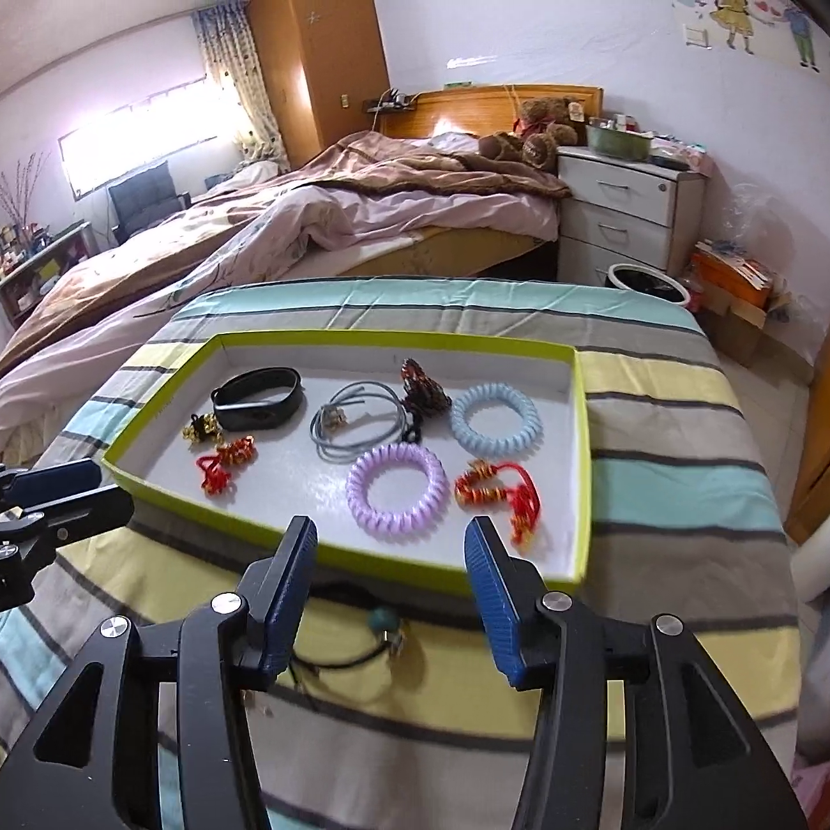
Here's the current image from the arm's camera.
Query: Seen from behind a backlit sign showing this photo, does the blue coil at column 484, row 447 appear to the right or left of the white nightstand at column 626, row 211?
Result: Right
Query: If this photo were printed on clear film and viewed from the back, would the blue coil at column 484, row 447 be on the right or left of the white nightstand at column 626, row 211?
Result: Right
